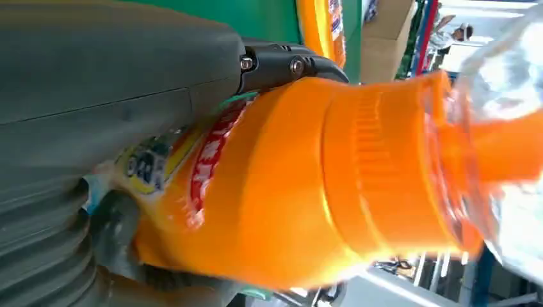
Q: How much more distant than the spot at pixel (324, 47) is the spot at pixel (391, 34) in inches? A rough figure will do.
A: approx. 13 inches
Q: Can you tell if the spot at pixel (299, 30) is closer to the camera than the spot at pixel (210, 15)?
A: no
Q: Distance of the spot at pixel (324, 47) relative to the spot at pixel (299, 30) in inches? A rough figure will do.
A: approx. 2 inches
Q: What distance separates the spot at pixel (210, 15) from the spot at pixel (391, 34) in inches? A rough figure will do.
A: approx. 26 inches
